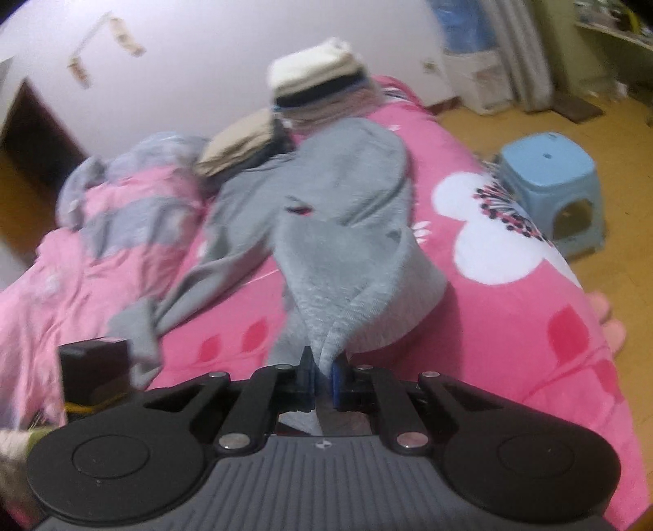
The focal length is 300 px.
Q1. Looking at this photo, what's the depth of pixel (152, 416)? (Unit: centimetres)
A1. 6.1 centimetres

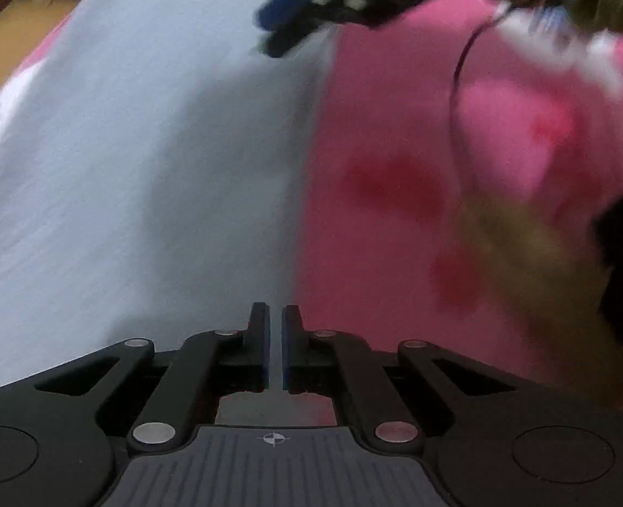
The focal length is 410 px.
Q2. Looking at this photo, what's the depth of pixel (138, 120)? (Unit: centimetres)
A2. 20.9 centimetres

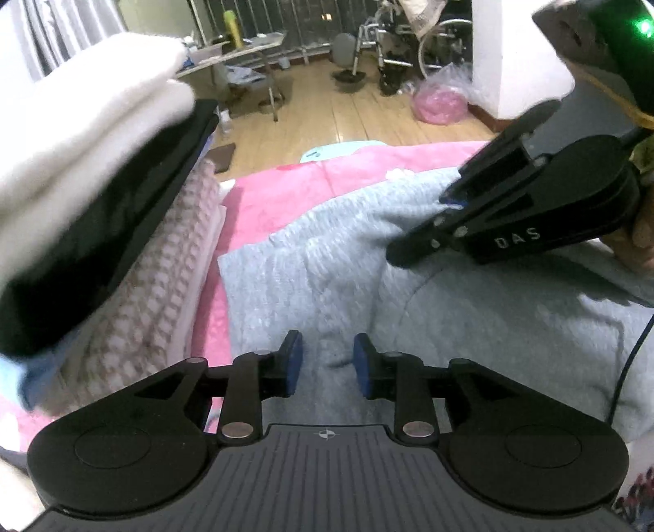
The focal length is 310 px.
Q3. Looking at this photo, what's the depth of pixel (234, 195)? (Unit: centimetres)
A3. 29.5 centimetres

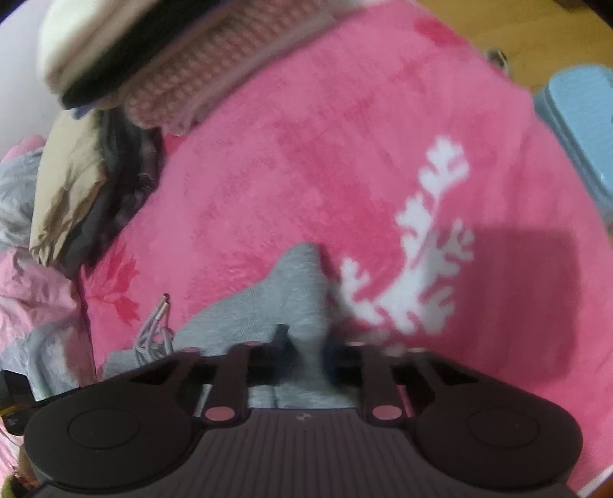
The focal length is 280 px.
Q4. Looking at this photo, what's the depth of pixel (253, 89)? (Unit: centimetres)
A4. 19.4 centimetres

